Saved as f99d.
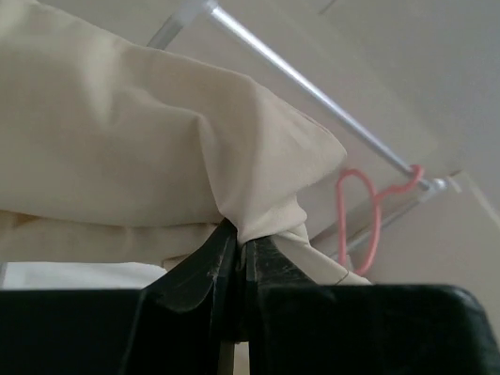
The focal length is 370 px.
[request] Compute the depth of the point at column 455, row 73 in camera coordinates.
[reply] 85.7 cm
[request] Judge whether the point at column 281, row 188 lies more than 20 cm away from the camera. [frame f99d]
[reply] no
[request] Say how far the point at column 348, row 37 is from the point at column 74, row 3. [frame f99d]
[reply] 52.6 cm
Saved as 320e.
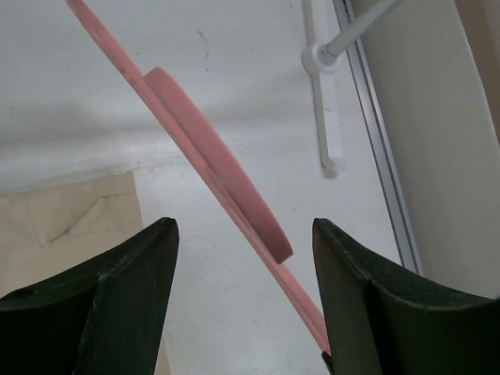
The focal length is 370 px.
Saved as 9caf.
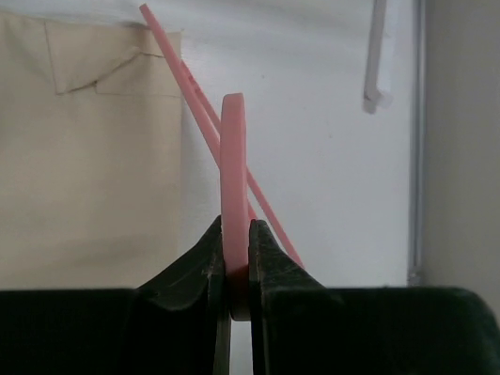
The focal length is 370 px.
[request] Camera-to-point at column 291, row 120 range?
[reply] 43.8 cm
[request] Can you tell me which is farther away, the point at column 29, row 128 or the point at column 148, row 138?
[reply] the point at column 148, row 138
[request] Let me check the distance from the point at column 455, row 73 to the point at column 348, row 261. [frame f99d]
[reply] 61.8 cm
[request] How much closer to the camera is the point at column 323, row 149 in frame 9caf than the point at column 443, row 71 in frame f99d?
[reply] 38.3 cm
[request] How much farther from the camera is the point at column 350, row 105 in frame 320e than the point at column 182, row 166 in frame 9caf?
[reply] 24.5 cm
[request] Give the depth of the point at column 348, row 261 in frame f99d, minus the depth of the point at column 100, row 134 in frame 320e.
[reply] 72.5 cm
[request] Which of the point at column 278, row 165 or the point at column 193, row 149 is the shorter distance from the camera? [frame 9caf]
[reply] the point at column 193, row 149
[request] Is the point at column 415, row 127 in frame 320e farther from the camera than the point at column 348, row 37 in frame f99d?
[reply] no
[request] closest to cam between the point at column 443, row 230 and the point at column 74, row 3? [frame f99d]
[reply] the point at column 74, row 3
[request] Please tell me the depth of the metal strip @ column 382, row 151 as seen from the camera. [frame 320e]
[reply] 64.4 cm
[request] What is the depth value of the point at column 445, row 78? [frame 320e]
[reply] 58.0 cm
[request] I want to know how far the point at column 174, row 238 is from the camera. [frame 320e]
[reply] 14.7 cm
